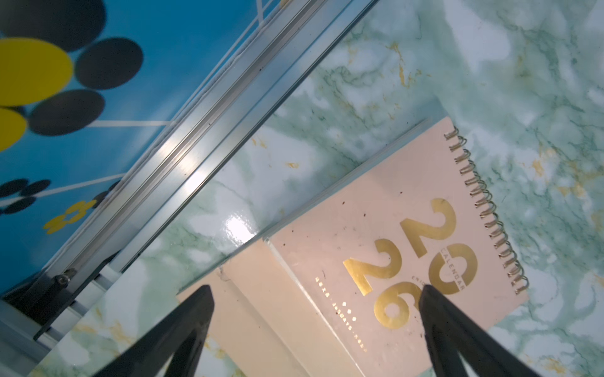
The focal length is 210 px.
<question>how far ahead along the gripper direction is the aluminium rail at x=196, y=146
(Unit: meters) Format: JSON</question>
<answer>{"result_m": 0.101}</answer>
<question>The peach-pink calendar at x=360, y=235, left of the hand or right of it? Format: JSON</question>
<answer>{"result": "right"}</answer>
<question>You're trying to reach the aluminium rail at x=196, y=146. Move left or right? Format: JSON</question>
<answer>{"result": "left"}</answer>
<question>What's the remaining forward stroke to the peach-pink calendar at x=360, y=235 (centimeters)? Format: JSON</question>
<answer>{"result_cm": 5.4}</answer>
